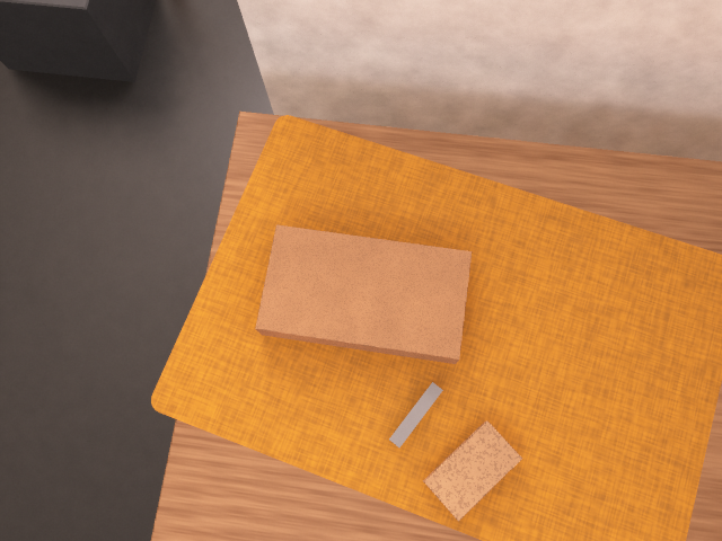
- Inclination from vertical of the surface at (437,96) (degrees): 0
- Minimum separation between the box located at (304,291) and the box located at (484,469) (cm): 7.6
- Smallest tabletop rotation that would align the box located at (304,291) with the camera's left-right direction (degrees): 9
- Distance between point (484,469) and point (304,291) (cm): 29.8
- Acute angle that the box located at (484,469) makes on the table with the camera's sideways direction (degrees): 42
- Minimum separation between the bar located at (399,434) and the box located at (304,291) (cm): 2.7
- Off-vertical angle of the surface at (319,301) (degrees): 90
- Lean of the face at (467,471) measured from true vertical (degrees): 90
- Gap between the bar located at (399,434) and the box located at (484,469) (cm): 4.6
